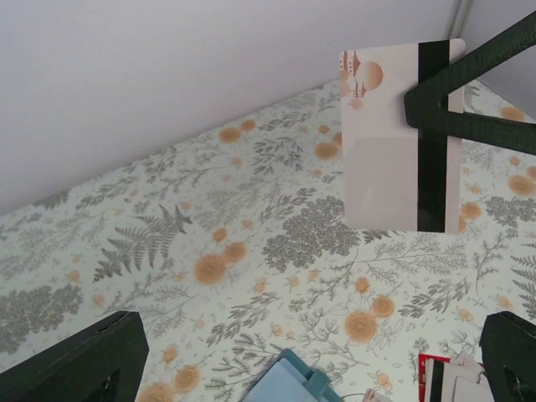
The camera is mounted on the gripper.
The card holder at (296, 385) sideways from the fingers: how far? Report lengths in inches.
left by 0.7
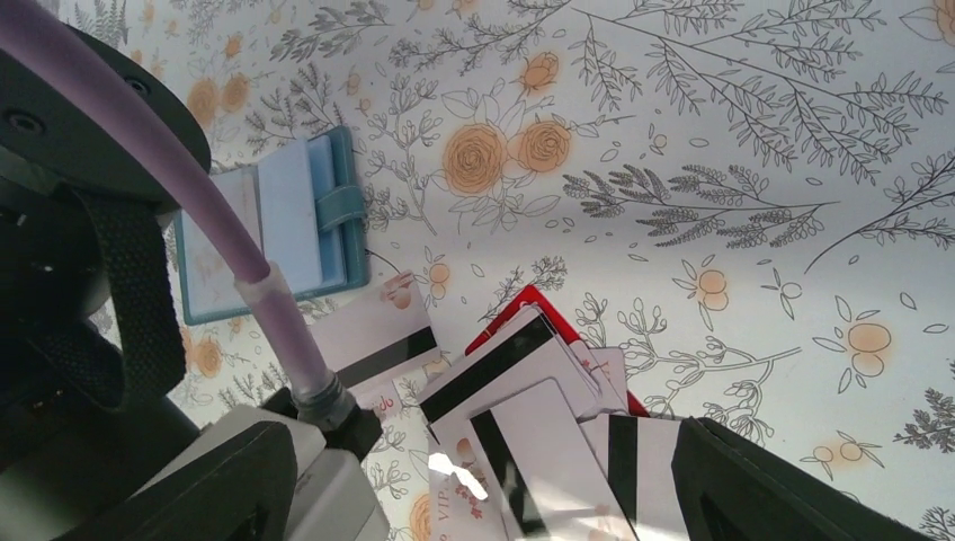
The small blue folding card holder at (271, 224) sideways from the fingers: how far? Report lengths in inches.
left by 5.7
